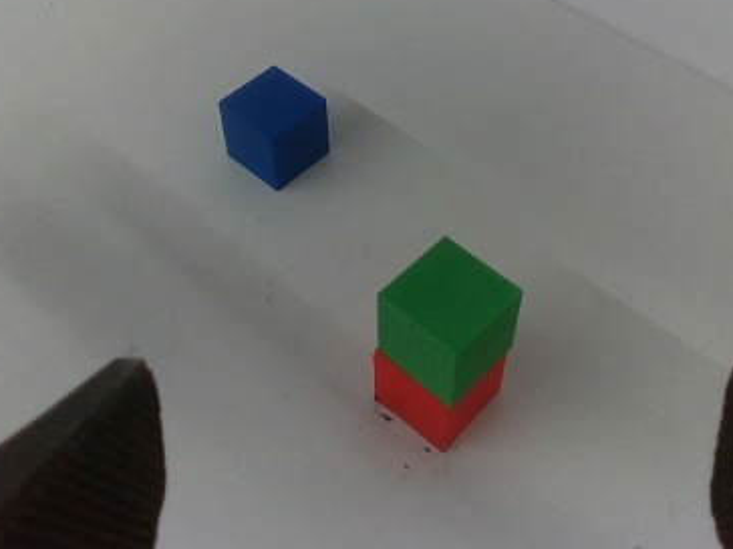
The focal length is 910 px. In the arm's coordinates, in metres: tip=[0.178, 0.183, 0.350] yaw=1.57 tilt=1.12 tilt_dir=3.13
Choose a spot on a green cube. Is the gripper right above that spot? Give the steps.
Green cube: at (448, 314)
Going straight down, the gripper lands: below the image
Error right in the image ≈ 0.026 m
Error up in the image ≈ 0.189 m
Image right, in the arm's axes = (cos(yaw), sin(yaw)) = (cos(1.57), sin(1.57)) = (0.001, 1.000)
Image up, in the arm's axes = (-sin(yaw), cos(yaw)) = (-1.000, 0.001)
Move = error right · image right + error up · image up = 0.026 · (0.001, 1.000) + 0.189 · (-1.000, 0.001) = (-0.189, 0.026) m
New position = tip + move = (0.178, 0.183) + (-0.189, 0.026) = (-0.011, 0.209) m
Distance to move = √((-0.189)² + 0.026²) = 0.191 m
Lined up (within 0.02 m)? 0.191 ≥ 0.02, so no
